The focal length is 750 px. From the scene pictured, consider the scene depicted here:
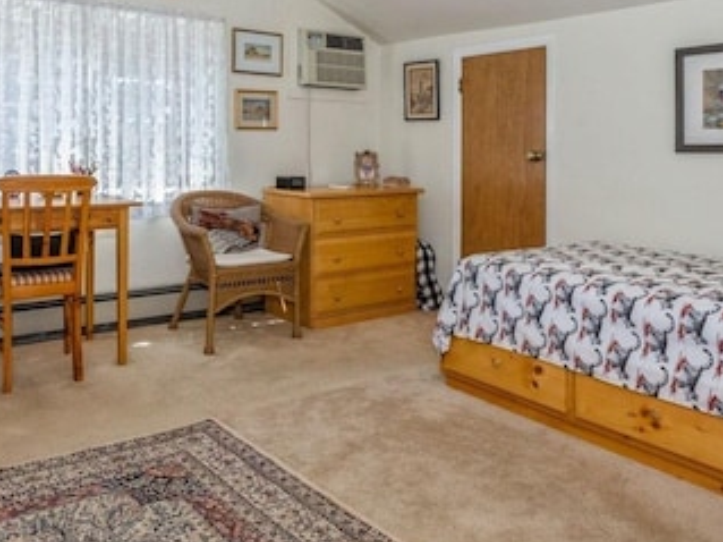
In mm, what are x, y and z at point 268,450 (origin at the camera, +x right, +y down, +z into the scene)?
(-337, 633, 2734)

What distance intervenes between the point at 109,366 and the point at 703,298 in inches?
106

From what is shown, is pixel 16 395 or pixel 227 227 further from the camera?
pixel 227 227

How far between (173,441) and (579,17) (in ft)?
10.4

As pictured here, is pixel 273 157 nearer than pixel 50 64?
No

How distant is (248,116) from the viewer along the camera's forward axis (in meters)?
4.90

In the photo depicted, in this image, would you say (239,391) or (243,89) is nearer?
(239,391)

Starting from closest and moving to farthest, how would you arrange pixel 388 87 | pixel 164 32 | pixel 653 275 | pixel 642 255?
pixel 653 275 → pixel 642 255 → pixel 164 32 → pixel 388 87

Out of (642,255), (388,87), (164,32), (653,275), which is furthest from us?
(388,87)

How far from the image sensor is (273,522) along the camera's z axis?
2.22 metres

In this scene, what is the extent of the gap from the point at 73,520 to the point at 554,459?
5.24ft

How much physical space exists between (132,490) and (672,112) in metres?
3.11

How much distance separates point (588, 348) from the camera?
284 centimetres

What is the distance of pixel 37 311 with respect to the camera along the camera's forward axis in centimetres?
422

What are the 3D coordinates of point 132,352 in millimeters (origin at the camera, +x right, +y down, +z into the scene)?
(-1220, 425, 3980)

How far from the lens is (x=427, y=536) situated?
2173 mm

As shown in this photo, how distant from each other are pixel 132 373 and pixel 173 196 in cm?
136

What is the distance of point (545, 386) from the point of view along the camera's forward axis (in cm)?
302

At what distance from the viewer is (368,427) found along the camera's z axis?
297 cm

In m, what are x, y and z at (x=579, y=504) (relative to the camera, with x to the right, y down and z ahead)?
(0.66, 0.71, 2.39)

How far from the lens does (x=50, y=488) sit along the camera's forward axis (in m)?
2.40

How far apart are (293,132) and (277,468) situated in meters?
3.06

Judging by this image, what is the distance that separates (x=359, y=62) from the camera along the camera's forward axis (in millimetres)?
5347
